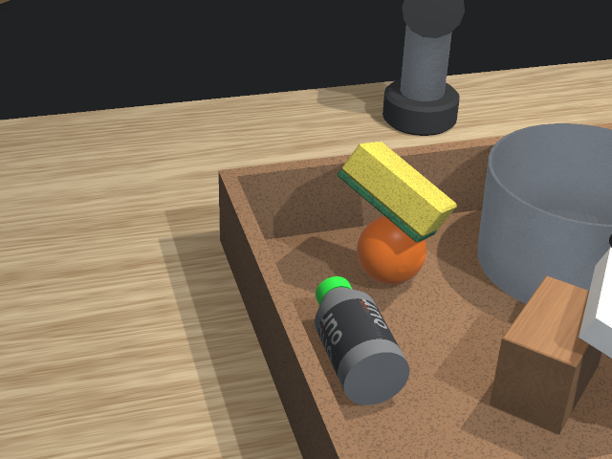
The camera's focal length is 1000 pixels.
The sponge at <397, 190> is how far from the camera?
About 0.812 m from the camera.
Would you say the pot at <588, 192> is behind the bottle at <359, 343>, depth-wise, from the camera's view?
Yep
In this image, is the block at <545, 358> over 0.3 m away from the camera?
Yep
Figure out whether the spot at pixel <254, 98> or the spot at pixel <271, 331> is nearer the camera.
Looks like the spot at pixel <271, 331>.
Range to the spot at pixel <223, 330>?
Maybe 0.819 m.
Say which is nearer to the lens: the spot at pixel <489, 202> or the spot at pixel <603, 91>.
The closer one is the spot at pixel <489, 202>.
The spot at pixel <388, 224> — depth?
Looks like 0.843 m.
From the camera, how far is the spot at pixel <251, 240>?
Somewhere near 0.795 m.
